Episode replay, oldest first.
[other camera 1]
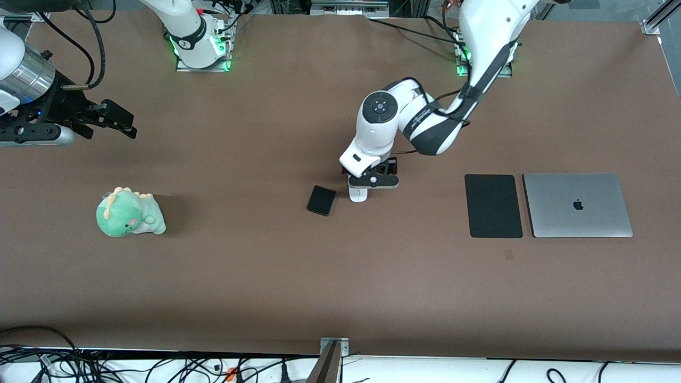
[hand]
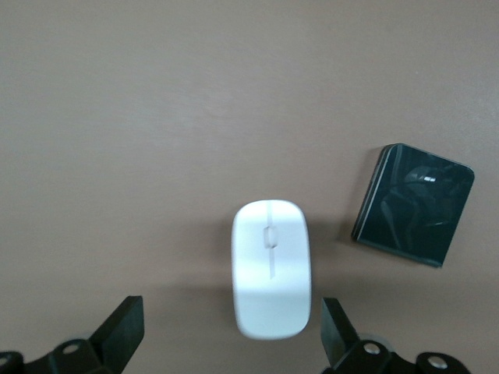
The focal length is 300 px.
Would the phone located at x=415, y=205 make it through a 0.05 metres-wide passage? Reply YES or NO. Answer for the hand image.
NO.
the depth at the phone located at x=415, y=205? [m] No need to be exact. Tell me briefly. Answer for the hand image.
Estimated at 0.23 metres.
